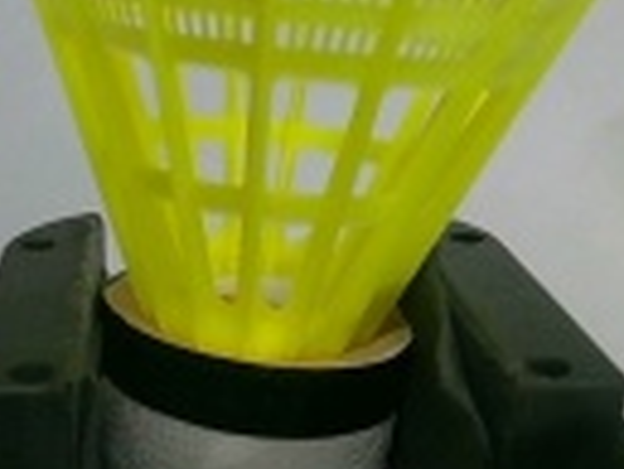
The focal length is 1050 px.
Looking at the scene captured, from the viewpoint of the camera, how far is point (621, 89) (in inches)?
12.59

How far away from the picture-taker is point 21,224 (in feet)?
0.867

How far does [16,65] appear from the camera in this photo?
274mm

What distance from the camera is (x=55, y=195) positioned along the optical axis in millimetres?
268

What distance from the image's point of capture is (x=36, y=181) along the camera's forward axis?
0.879 feet

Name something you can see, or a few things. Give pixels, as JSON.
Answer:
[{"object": "yellow shuttlecock", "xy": [302, 55]}]
